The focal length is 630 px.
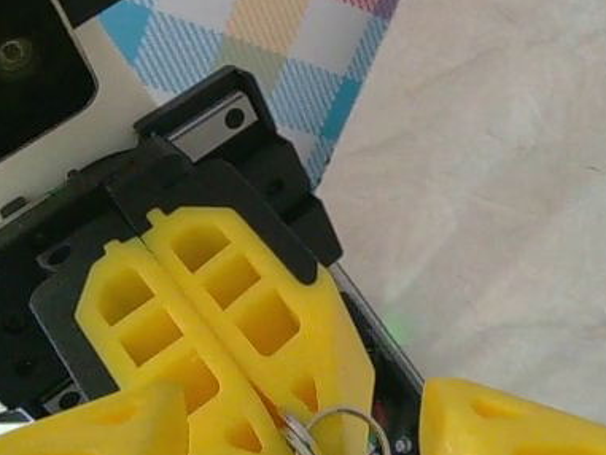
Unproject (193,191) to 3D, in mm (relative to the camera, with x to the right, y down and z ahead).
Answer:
(-24, -8, 137)

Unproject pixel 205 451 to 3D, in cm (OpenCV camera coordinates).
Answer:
(-1.7, 3.8, 10.9)

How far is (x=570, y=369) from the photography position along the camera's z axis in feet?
1.44

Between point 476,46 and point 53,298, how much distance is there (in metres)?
0.53

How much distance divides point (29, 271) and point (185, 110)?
0.182 ft

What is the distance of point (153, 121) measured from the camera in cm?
16.0

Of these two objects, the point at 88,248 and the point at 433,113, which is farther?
the point at 433,113

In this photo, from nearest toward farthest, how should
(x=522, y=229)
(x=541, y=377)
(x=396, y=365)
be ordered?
(x=541, y=377) → (x=522, y=229) → (x=396, y=365)

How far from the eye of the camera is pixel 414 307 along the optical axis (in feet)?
1.94

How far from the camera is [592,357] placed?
424mm

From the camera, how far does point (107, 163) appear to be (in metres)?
0.16

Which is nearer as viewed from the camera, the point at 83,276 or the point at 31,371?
the point at 83,276

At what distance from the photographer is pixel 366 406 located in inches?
4.85

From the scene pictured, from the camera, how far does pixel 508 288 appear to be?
1.630 ft

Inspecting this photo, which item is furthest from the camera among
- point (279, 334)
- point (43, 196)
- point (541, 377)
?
point (541, 377)

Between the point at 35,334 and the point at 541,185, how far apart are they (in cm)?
41.9

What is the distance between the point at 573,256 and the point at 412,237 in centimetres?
18.1

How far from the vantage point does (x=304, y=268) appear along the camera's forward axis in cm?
12.5

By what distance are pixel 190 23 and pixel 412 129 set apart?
0.29m

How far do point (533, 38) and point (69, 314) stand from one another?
1.610ft

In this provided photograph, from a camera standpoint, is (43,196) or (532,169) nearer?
(43,196)

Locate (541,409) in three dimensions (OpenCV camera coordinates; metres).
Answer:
(0.030, 0.023, 0.081)

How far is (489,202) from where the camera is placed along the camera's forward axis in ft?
1.74
